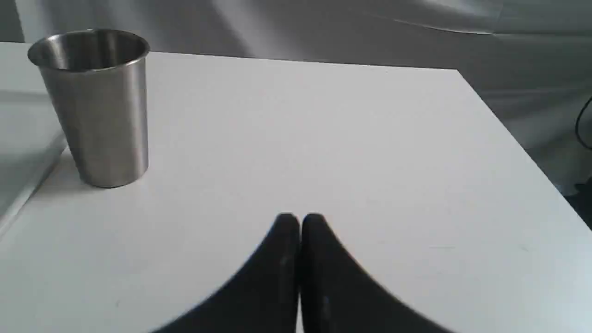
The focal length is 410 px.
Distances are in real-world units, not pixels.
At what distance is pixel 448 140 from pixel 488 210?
0.14m

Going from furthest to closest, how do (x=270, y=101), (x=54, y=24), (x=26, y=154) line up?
(x=54, y=24) → (x=270, y=101) → (x=26, y=154)

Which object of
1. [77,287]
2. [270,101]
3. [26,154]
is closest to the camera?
[77,287]

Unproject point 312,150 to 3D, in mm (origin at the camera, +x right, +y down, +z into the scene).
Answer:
(17, -7, 477)

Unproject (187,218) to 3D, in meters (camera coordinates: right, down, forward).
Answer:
(-0.096, 0.054, 0.363)

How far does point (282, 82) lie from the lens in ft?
2.04

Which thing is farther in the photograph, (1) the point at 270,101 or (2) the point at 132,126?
(1) the point at 270,101

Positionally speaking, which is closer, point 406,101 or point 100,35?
point 100,35

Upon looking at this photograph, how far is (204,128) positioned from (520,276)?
0.35m

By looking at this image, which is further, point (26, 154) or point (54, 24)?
point (54, 24)

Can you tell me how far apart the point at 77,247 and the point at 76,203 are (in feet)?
0.18

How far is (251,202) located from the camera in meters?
0.39

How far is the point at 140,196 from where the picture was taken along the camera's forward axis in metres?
0.38

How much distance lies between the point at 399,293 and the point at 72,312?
0.23 m

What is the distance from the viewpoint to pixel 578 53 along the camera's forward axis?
3.525ft

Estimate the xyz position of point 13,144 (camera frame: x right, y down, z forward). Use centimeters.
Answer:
(-28.6, -1.2, 41.9)

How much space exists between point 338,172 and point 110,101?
234 millimetres

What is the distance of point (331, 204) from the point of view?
40.3 cm

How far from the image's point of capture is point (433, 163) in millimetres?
486

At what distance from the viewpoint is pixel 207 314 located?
6.9 cm

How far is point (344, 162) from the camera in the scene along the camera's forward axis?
18.33 inches

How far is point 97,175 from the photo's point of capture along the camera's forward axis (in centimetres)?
37.5

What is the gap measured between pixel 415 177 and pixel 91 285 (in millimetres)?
328
